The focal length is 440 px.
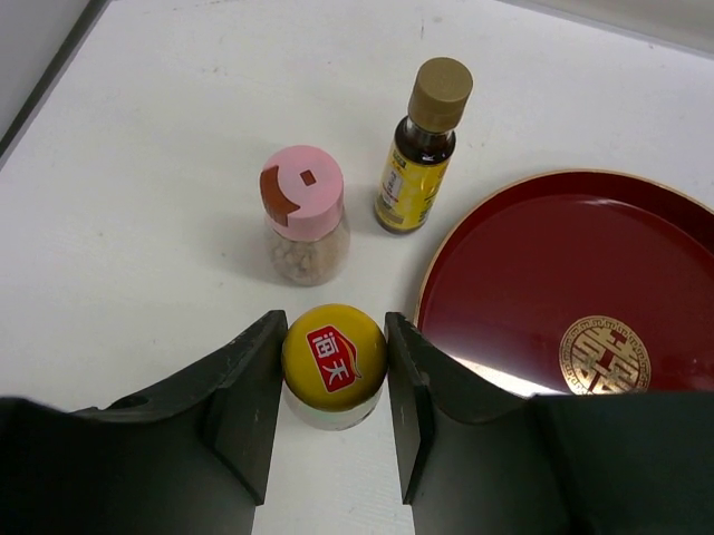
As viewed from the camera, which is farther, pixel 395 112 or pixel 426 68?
pixel 395 112

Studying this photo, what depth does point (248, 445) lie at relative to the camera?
9.4cm

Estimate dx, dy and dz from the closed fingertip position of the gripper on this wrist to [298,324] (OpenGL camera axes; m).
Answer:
(-0.011, 0.001, 0.013)

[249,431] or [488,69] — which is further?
[488,69]

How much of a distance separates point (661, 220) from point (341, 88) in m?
0.298

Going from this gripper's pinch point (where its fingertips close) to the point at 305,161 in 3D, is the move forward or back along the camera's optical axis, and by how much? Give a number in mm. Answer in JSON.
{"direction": "forward", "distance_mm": 97}

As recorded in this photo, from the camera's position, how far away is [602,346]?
0.327 m

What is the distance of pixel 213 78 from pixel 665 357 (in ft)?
1.443

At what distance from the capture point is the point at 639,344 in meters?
0.329

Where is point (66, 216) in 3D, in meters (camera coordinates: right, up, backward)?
(-0.225, 0.045, -0.343)

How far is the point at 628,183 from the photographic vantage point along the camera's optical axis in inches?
13.82

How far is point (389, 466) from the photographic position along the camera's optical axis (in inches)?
11.75

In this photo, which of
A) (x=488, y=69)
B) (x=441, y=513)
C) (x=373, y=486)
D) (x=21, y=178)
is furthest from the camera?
(x=488, y=69)

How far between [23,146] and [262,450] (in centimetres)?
38.7

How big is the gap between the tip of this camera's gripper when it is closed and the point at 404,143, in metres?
0.146

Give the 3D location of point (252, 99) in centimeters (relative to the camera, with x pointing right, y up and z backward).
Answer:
(-8.6, 15.5, -38.5)

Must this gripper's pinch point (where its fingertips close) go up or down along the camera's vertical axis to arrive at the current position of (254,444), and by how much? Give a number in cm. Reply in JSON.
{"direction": "down", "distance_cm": 2.3}

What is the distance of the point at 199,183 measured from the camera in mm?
357

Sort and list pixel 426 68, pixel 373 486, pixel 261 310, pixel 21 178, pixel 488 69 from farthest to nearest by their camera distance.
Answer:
pixel 488 69 → pixel 21 178 → pixel 261 310 → pixel 373 486 → pixel 426 68

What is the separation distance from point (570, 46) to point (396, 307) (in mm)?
320

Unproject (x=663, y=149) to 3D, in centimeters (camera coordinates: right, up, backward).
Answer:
(28.5, 11.2, -39.0)

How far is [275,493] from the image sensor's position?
0.951ft

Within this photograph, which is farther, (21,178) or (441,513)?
(21,178)

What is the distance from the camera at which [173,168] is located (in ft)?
1.183

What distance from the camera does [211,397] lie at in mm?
77

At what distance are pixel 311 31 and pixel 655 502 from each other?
0.459 m

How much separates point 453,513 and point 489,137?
375 mm
